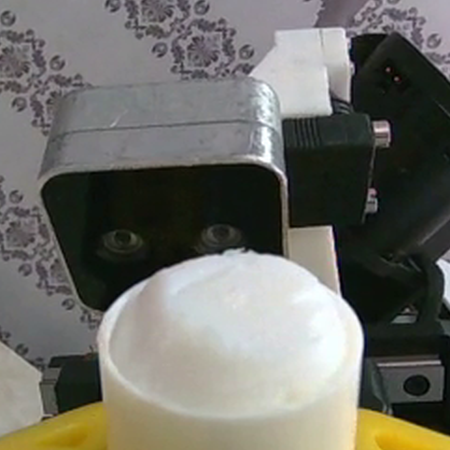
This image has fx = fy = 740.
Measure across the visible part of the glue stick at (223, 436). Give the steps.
True size ≈ 2.2 cm
Edges: (107, 436), (353, 436)
Size in pixels = 353 - 107 = 246 px
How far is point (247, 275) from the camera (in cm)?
6.6
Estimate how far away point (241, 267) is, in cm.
6.7
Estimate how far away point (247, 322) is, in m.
0.060
